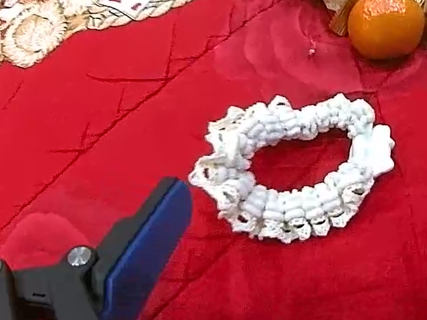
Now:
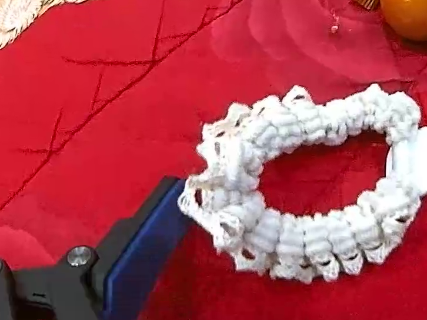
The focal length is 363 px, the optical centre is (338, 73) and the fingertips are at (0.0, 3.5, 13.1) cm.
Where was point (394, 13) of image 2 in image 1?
[357, 38]
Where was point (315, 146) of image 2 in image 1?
[293, 141]
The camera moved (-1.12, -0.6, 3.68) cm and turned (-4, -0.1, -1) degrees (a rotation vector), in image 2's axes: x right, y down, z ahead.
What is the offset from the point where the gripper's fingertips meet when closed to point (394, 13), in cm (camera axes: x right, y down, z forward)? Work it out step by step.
In image 1: (357, 38)
Lens distortion: small
Corrected for the turn = (357, 38) rotated by (4, 0.1, 1) degrees = (359, 13)
Parallax in x = 359 - 394 = -35 px
Pixels from centre = 359 - 338 = 21 px
Depth = (focal length * move right - pixels from centre * move ahead) / parallax = (363 * (-1.12) - 21 * 3.68) / (-35) = (-406.56 - 77.28) / (-35) = -483.84 / (-35) = 13.8 cm
Right of the camera = (x - centre x) * depth / focal length = (394 - 338) * 13.8 / 363 = 2.1 cm
Down from the camera = (y - centre y) * depth / focal length = (13 - 73) * 13.8 / 363 = -2.3 cm
From the fingertips = (right, down, depth) - fingertips = (2.1, -2.3, 13.8) - (0.0, 3.5, 13.1) = (2.1, -5.8, 0.7) cm
If I closed now, would that point be between the fingertips? no
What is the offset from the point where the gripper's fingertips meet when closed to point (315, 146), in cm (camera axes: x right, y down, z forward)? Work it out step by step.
In image 1: (293, 141)
Lens distortion: small
Corrected for the turn = (293, 141) rotated by (4, 0.1, 1) degrees = (293, 114)
Parallax in y = 114 - 146 = -32 px
Pixels from centre = 114 - 73 = 41 px
Depth = (focal length * move down - pixels from centre * move ahead) / parallax = (363 * (-0.6) - 41 * 3.68) / (-32) = (-217.8 - 150.88) / (-32) = -368.68 / (-32) = 11.5 cm
Right of the camera = (x - centre x) * depth / focal length = (315 - 338) * 11.5 / 363 = -0.7 cm
Down from the camera = (y - centre y) * depth / focal length = (146 - 73) * 11.5 / 363 = 2.3 cm
From the fingertips = (right, down, depth) - fingertips = (-0.7, 2.3, 11.5) - (0.0, 3.5, 13.1) = (-0.7, -1.2, -1.6) cm
If I closed now, would that point be between the fingertips? maybe
